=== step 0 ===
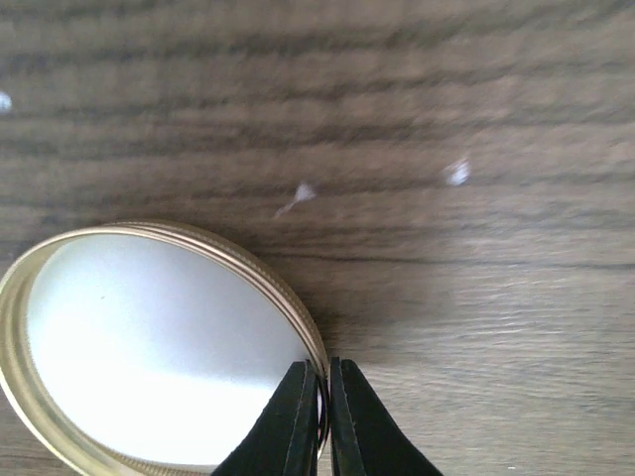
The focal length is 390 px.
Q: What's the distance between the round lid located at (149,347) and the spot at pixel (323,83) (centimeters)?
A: It's about 7.7 centimeters.
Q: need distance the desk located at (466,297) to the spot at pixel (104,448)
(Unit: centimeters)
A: Looks like 11.5 centimeters.
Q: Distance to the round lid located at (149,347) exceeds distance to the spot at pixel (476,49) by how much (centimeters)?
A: Approximately 2.6 centimeters.
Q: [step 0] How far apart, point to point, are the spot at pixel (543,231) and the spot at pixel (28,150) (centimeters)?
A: Approximately 11.8 centimeters.
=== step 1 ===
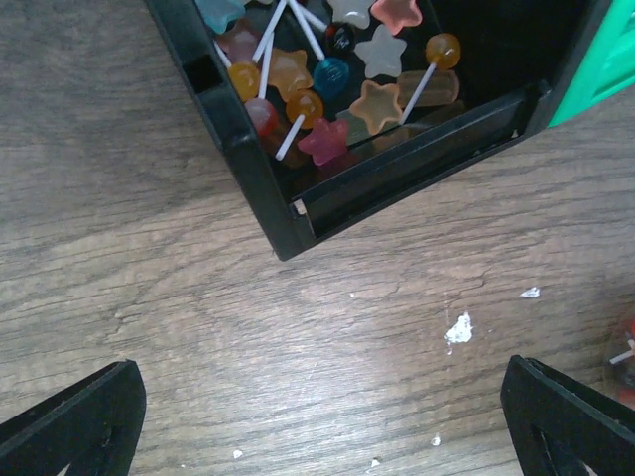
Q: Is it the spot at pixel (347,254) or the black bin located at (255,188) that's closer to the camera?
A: The black bin located at (255,188) is closest.
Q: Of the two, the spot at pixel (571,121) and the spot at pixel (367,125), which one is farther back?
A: The spot at pixel (571,121) sits farther back.
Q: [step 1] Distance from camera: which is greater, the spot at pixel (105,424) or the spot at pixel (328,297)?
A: The more distant is the spot at pixel (328,297).
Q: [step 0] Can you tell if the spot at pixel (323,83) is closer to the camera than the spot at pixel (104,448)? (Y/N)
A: Y
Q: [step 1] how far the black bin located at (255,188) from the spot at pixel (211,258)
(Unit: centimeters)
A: It's about 7.3 centimeters.
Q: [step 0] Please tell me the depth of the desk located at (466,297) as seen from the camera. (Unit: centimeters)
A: 9.4 centimeters.
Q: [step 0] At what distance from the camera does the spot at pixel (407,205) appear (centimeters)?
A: It's about 8.7 centimeters away.
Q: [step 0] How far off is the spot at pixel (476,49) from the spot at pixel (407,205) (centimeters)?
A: 3.3 centimeters
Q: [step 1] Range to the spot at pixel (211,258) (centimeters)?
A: 16.9 centimeters from the camera.
